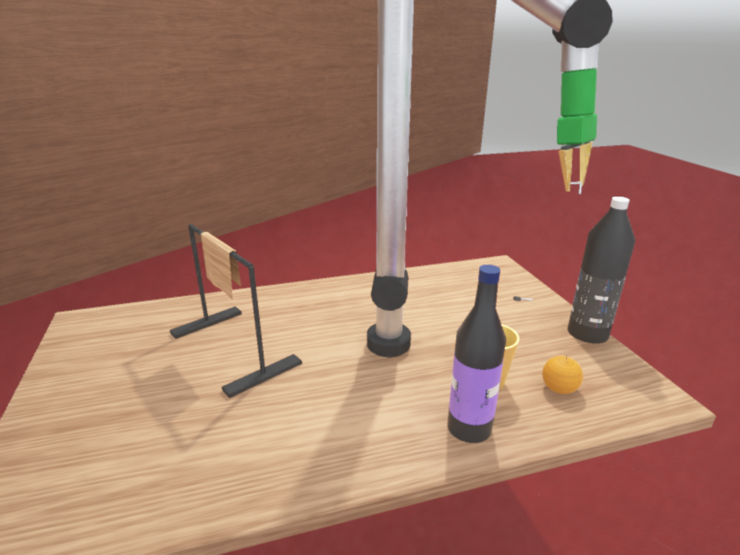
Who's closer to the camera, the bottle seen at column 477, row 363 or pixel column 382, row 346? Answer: The bottle seen at column 477, row 363.
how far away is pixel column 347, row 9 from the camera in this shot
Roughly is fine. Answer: ~373 cm.
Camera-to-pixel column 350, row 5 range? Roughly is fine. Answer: ~374 cm.
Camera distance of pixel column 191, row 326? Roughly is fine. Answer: ~110 cm.
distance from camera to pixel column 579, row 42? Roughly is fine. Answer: ~76 cm.
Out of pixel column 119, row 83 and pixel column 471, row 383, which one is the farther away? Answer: Pixel column 119, row 83.
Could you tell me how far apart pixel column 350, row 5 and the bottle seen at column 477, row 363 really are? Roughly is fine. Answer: ~373 cm.
